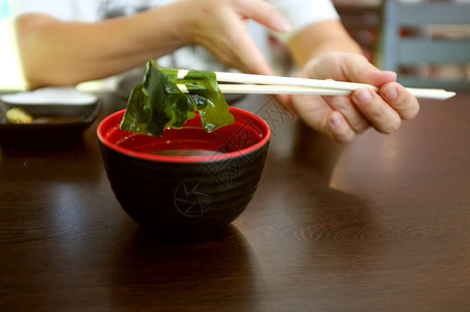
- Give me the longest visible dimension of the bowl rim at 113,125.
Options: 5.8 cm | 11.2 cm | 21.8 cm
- 11.2 cm
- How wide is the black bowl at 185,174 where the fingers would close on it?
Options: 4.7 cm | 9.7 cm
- 9.7 cm
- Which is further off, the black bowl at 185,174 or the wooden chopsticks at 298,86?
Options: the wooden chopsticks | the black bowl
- the wooden chopsticks
